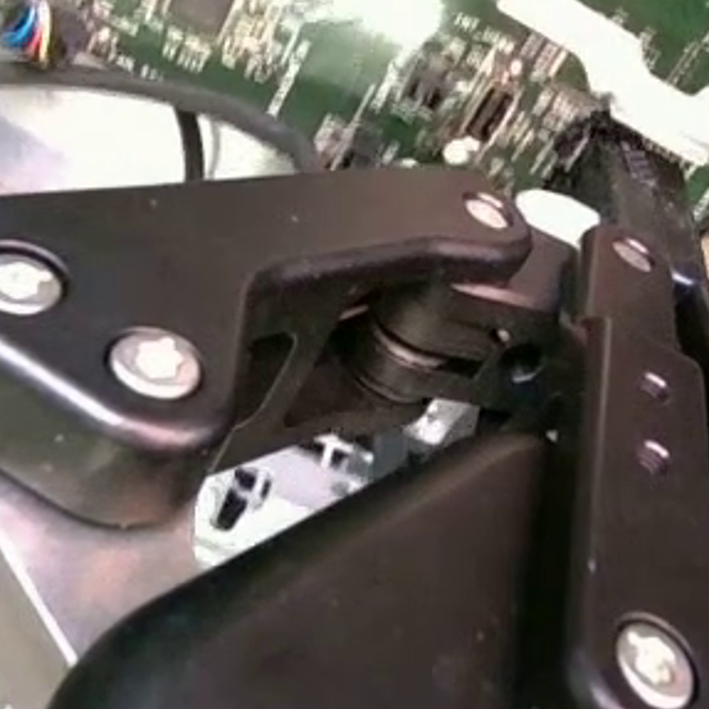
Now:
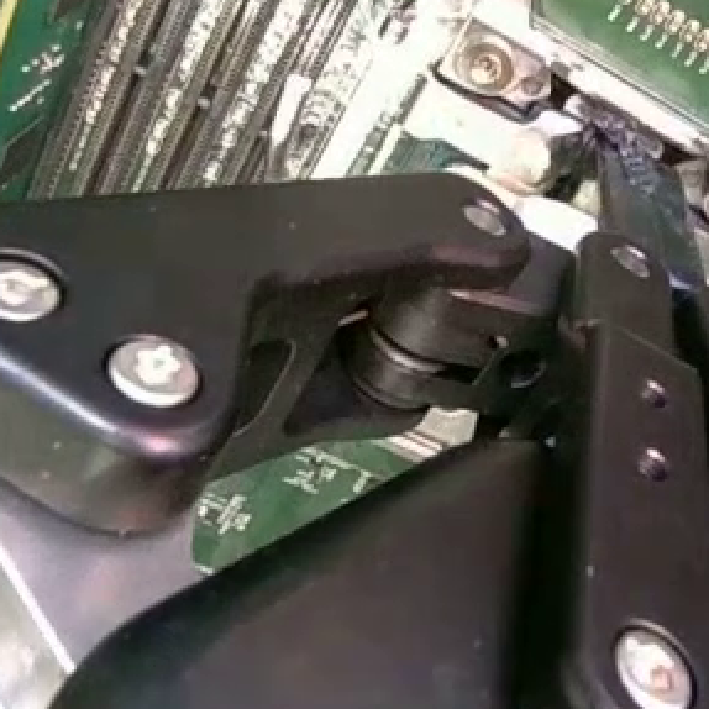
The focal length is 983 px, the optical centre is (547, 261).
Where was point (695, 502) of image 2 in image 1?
on the gripper
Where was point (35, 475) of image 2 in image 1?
on the gripper
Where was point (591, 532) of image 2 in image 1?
on the gripper
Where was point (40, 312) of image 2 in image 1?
on the gripper
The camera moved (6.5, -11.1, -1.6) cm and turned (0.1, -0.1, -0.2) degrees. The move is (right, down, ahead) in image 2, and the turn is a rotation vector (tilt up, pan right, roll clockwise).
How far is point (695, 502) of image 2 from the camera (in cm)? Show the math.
Match in image 1: it moves with the camera, so can't triangulate
Depth ~ 8.3 cm
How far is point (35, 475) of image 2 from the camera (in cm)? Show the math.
Match in image 1: it moves with the camera, so can't triangulate
Depth ~ 6.8 cm
